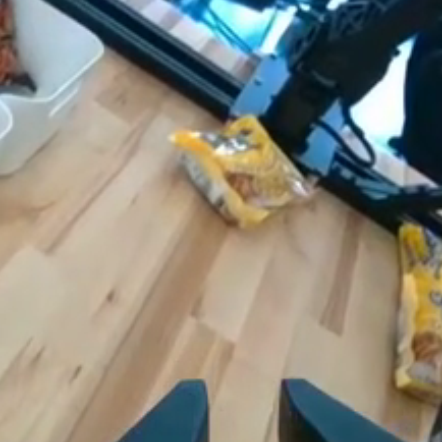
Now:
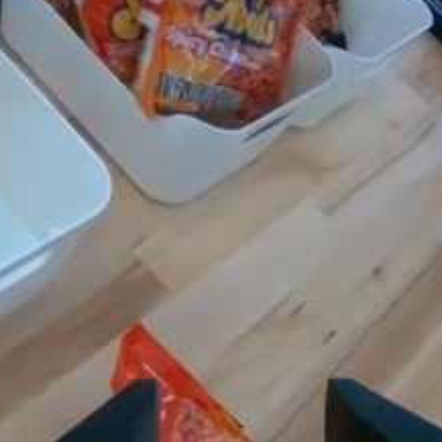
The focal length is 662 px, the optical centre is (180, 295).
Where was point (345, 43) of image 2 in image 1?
[32, 83]
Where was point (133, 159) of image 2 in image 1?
out of view
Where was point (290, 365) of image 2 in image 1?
[41, 414]
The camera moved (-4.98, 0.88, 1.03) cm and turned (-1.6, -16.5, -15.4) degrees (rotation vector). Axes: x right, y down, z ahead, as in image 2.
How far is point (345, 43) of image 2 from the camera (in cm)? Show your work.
In image 1: (32, 83)
Lens distortion: small
Corrected for the turn = (32, 83) rotated by (1.6, 16.5, 15.4) degrees = (286, 58)
Disparity in x = 286 - 345 = -59 px
Pixels from centre = 286 - 180 = 106 px
Depth = (focal length * move right - pixels from centre * move ahead) / disparity = (662 * (-4.98) - 106 * 1.03) / (-59) = (-3296.76 - 109.18) / (-59) = -3405.94 / (-59) = 57.7 cm
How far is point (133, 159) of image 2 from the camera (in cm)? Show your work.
In image 1: out of view, so can't triangulate
Estimated depth ~ 40.7 cm
